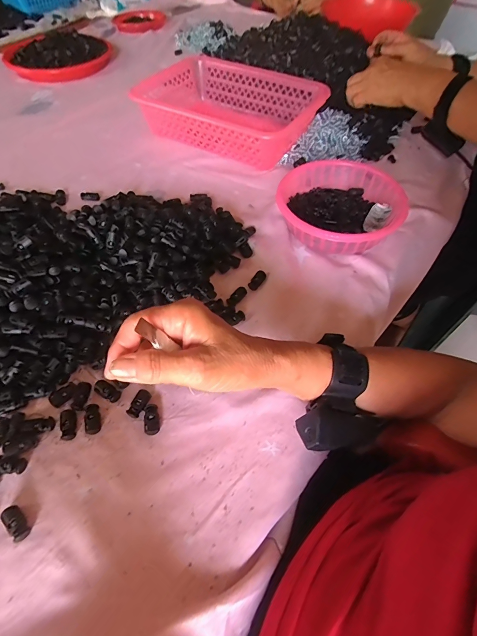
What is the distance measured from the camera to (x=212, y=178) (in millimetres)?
551

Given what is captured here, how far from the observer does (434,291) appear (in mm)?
644

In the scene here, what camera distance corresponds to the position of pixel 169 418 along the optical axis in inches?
13.14

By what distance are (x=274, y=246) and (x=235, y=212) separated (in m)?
0.091

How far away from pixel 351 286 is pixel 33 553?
0.409 m

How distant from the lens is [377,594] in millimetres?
211

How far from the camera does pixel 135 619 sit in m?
0.241

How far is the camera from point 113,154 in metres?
0.588

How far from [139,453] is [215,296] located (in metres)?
0.190

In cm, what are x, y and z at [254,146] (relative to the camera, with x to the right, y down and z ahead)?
(2.5, -26.6, 53.0)

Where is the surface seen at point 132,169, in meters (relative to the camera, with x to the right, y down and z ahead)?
(-0.175, -0.244, 0.564)

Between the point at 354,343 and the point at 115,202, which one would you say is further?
the point at 115,202

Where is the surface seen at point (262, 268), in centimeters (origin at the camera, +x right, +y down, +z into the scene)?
(3.1, -6.4, 44.5)

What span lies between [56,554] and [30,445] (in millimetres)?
95

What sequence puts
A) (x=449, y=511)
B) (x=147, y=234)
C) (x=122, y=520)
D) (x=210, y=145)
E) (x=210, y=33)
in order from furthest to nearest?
(x=210, y=33) > (x=210, y=145) > (x=147, y=234) > (x=122, y=520) > (x=449, y=511)

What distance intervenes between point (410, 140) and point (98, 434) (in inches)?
26.30

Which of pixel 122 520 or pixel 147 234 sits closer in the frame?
pixel 122 520

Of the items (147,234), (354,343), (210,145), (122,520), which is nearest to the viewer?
(122,520)

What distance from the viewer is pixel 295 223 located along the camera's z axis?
1.435 feet

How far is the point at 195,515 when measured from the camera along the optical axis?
28.7 centimetres

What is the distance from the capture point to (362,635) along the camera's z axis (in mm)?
203

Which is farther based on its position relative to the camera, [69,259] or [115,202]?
[115,202]

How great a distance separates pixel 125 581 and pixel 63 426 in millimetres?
141
